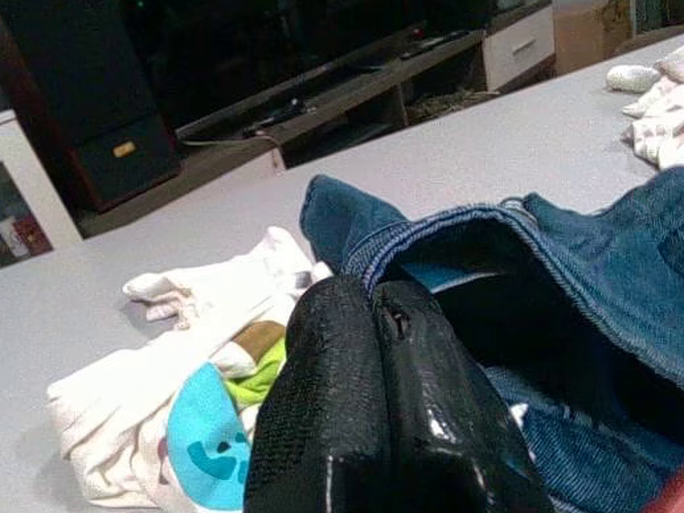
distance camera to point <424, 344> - 2.8 in
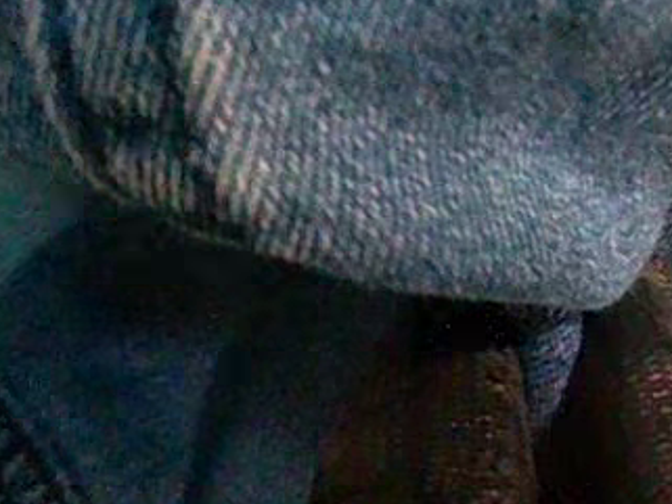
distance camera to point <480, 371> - 2.5 in
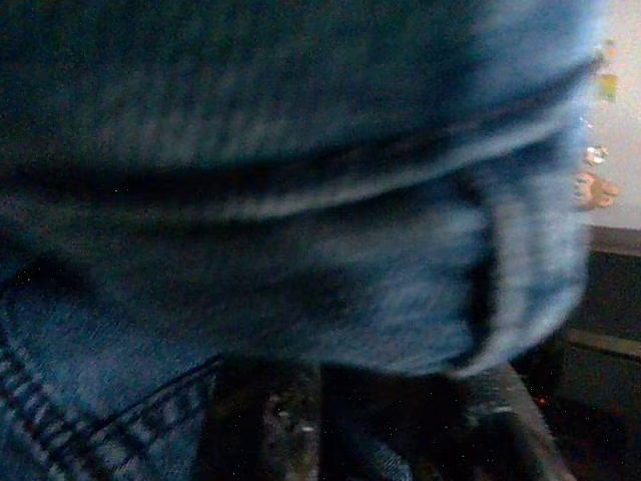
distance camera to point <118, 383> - 3.3 in
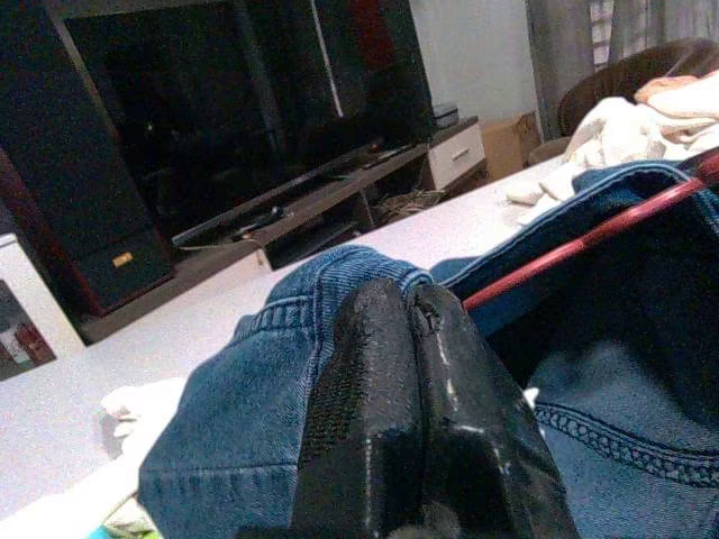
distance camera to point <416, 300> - 3.5 in
